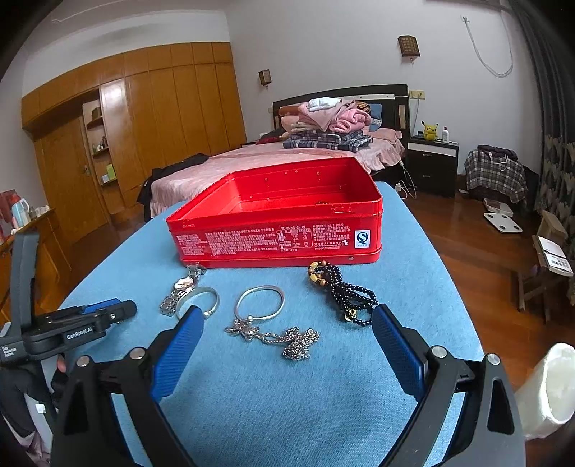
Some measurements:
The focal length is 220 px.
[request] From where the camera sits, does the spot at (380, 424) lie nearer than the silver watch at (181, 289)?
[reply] Yes.
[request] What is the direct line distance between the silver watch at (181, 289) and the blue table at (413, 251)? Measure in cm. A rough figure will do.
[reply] 26 centimeters.
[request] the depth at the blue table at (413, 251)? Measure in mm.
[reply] 221 millimeters.
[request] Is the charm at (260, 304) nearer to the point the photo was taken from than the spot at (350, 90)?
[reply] Yes.
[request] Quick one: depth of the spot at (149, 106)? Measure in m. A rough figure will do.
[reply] 2.18 meters.
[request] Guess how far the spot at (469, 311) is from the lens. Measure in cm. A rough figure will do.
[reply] 63 centimeters.
